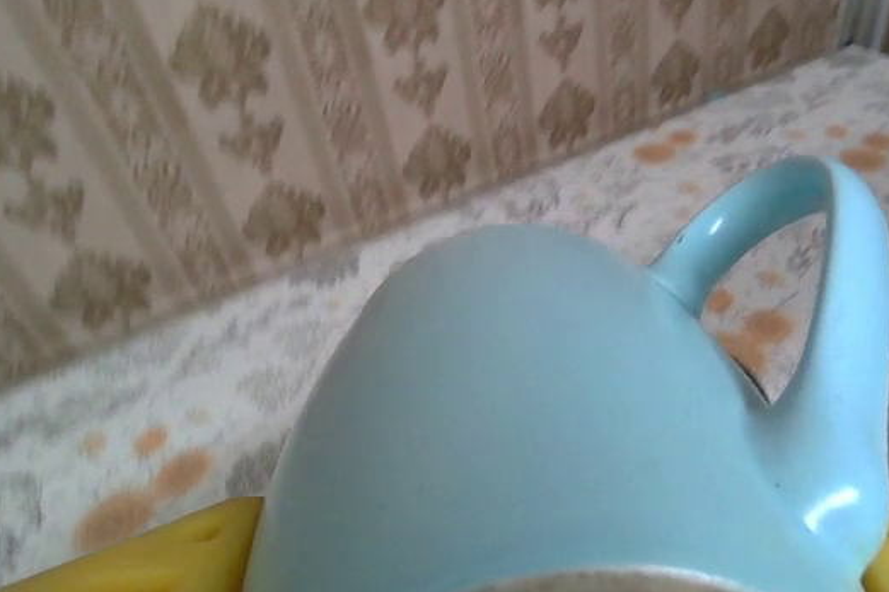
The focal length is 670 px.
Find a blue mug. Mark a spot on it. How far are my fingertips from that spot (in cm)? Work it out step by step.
Where the fingertips would meet: pixel (544, 535), depth ≈ 9.4 cm
Blue mug: pixel (538, 495), depth ≈ 5.9 cm
Forward = object depth − fingertip depth = 5.9 − 9.4 = -3.5 cm
Right of the fingertips ≈ -0.1 cm
Down from the fingertips ≈ -1.6 cm
Distance = √(forward² + right² + down²) = √((-3.5)² + (-0.1)² + (-1.6)²) = 3.8 cm
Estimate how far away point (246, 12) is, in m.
0.454
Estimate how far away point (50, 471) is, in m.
0.393
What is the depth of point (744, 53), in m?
0.744
